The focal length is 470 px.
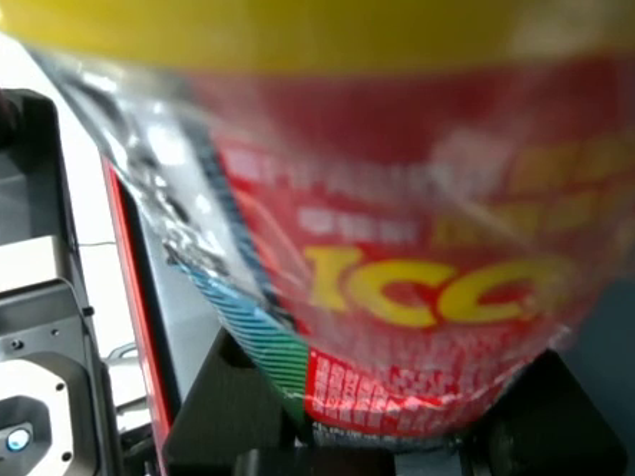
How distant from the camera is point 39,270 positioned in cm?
44.5

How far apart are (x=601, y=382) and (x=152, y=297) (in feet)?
0.807

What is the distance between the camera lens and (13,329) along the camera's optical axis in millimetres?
444

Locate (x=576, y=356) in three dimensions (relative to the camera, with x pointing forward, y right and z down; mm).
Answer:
(237, 133, 61)

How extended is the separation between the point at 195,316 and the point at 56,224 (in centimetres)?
28.6

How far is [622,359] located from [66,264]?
1.502 ft

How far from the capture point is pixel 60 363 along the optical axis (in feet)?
1.405

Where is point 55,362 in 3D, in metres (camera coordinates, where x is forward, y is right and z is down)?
(0.429, -0.239, 0.113)

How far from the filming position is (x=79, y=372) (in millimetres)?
427

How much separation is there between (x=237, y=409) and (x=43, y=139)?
0.543 meters

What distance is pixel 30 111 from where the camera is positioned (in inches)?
21.12

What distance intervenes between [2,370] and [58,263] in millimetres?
105

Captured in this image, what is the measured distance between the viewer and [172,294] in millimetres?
273

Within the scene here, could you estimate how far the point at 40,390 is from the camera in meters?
0.408

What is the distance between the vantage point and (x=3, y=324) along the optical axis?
17.31 inches

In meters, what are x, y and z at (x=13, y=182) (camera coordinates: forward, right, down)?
(0.488, -0.314, -0.057)

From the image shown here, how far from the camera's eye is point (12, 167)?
49.4cm
